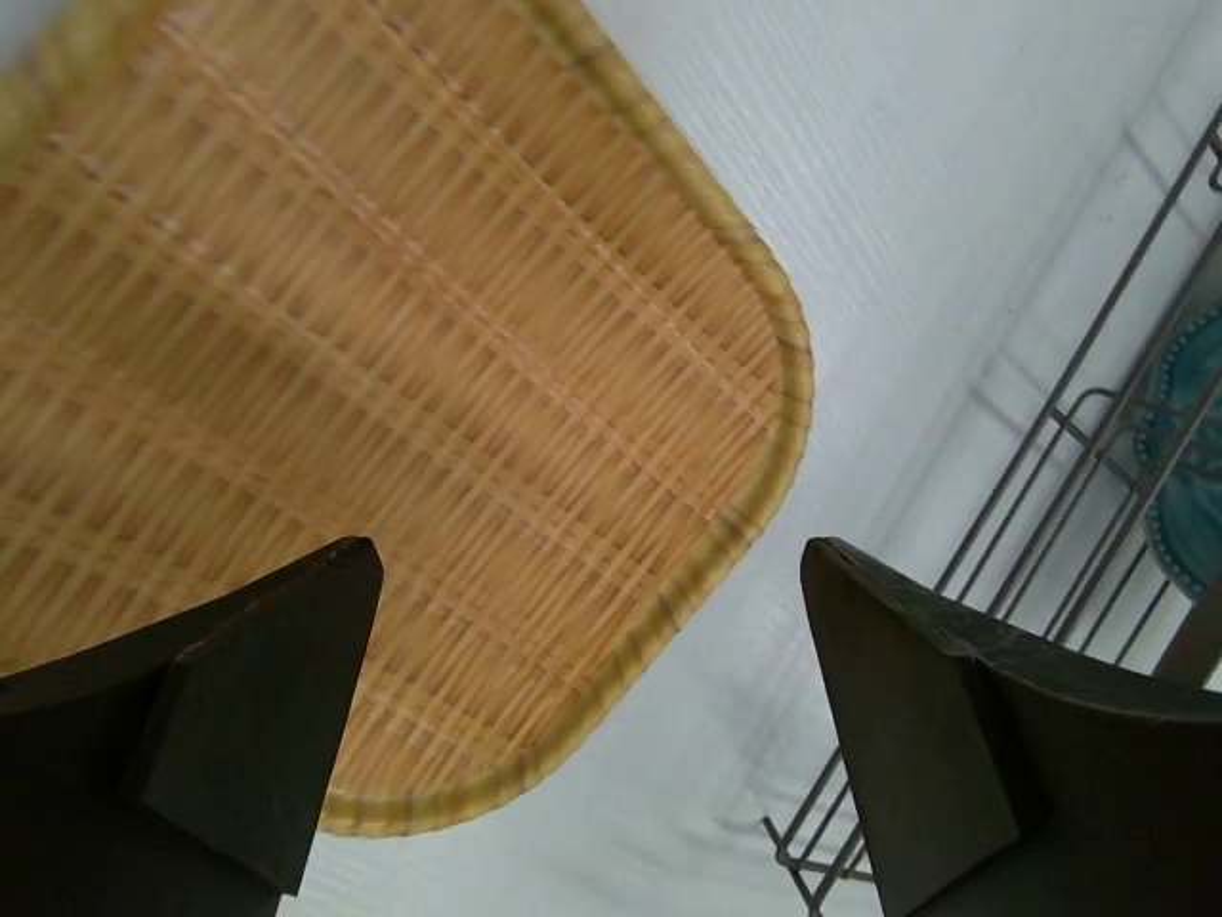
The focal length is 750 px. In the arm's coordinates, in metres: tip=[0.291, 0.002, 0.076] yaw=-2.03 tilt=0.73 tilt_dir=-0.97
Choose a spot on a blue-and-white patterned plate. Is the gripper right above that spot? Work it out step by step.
Blue-and-white patterned plate: pixel (1186, 511)
Where the gripper would land: (507, 476)
Gap right in the picture ≈ 0.257 m
Gap up in the picture ≈ -0.038 m
Picture right, in the arm's axes = (cos(yaw), sin(yaw)) = (cos(-2.03), sin(-2.03)) = (-0.443, -0.896)
Picture up, in the arm's axes = (-sin(yaw), cos(yaw)) = (0.896, -0.443)
Move = gap right × picture right + gap up × picture up = 0.257 × (-0.443, -0.896) + (-0.038) × (0.896, -0.443) = (-0.148, -0.213) m
Target = tip + move = (0.291, 0.002) + (-0.148, -0.213) = (0.143, -0.211) m
Distance to move = √((-0.148)² + (-0.213)²) = 0.259 m
Lined up (within 0.02 m)? 0.259 ≥ 0.02, so no
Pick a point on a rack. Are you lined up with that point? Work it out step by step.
Rack: pixel (1083, 425)
Where the gripper would land: (507, 476)
Gap right in the picture ≈ 0.239 m
Gap up in the picture ≈ -0.010 m, ignoring height (the point only appears above the landing spot because of the viewpoint)
Picture right, in the arm's axes = (cos(yaw), sin(yaw)) = (cos(-2.03), sin(-2.03)) = (-0.443, -0.896)
Picture up, in the arm's axes = (-sin(yaw), cos(yaw)) = (0.896, -0.443)
Move = gap right × picture right + gap up × picture up = 0.239 × (-0.443, -0.896) + (-0.010) × (0.896, -0.443) = (-0.115, -0.210) m
Target = tip + move = (0.291, 0.002) + (-0.115, -0.210) = (0.176, -0.208) m
Distance to move = √((-0.115)² + (-0.210)²) = 0.239 m
Lined up (within 0.02 m)? 0.239 ≥ 0.02, so no
